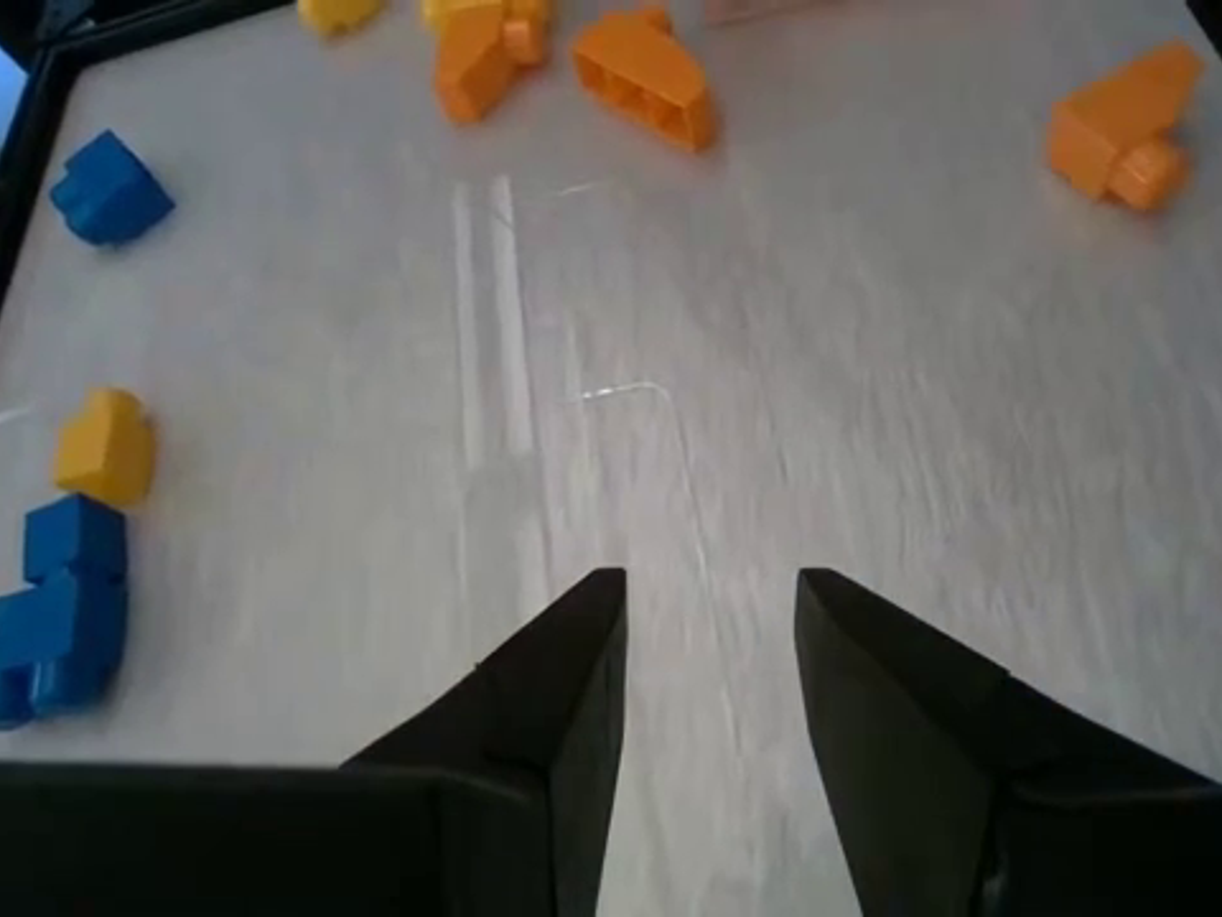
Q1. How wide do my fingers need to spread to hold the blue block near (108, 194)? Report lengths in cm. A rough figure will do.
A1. Approximately 6 centimetres.

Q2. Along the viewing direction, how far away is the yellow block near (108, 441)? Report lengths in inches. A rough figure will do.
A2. Approximately 16 inches.

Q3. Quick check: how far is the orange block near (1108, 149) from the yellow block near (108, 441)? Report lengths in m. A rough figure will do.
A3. Approximately 0.49 metres.

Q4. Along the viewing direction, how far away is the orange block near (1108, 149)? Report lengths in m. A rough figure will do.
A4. Approximately 0.36 metres.

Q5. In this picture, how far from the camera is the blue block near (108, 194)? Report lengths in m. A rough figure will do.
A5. Approximately 0.51 metres.

